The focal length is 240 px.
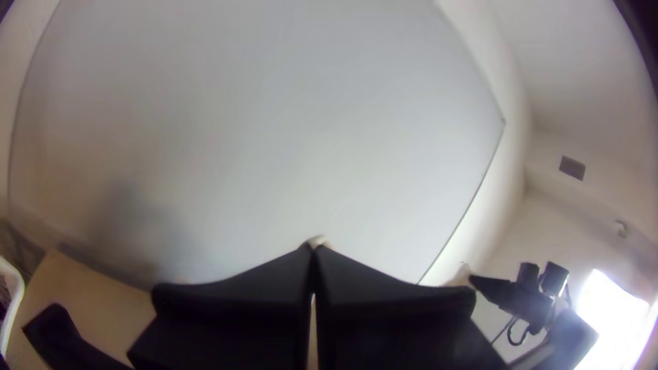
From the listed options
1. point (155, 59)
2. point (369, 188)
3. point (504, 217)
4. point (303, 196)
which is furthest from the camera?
point (504, 217)

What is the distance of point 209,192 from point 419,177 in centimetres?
70.6

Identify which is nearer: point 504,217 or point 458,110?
point 458,110

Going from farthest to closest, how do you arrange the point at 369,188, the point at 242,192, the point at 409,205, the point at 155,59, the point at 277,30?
the point at 409,205
the point at 369,188
the point at 242,192
the point at 277,30
the point at 155,59

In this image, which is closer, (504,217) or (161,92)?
(161,92)

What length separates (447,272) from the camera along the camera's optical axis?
1.23m

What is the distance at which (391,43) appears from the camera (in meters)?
0.59

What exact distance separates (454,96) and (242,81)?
0.77m

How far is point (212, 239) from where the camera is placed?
610 mm

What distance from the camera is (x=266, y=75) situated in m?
0.51

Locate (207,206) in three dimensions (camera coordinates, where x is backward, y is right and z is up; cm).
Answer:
(-57.4, -27.4, -4.4)

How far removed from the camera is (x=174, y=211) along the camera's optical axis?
542 mm

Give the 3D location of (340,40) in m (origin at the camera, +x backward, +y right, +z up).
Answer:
(-0.538, 0.074, 0.396)

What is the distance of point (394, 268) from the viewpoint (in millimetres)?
968

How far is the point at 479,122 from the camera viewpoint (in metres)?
0.87

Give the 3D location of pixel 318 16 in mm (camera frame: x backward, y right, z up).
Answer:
(-493, 15, 449)

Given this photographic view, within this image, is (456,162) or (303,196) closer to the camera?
(303,196)

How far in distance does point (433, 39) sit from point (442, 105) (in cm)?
25.3

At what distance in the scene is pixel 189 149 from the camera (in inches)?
20.03

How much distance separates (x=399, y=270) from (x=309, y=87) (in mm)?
872

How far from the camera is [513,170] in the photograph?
1.20 meters

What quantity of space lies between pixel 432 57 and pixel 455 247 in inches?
39.75

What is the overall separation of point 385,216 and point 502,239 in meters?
1.44
